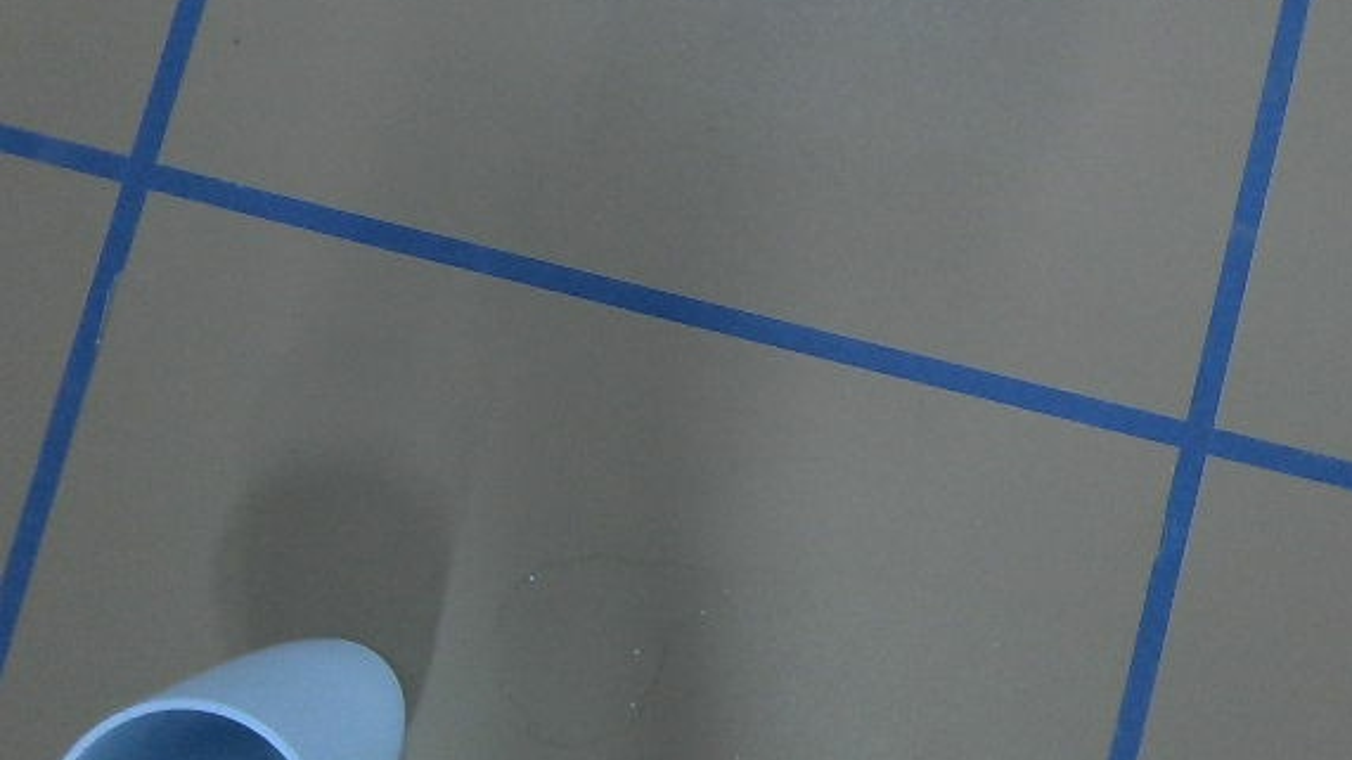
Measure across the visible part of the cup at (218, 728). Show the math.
Physical span: about 9.3 cm
Edge pixels: (93, 728), (403, 728)
Span in pixels = 403 - 93 = 310 px
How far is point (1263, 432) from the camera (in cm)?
39.6
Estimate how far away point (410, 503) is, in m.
0.39
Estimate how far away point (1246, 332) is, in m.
0.40
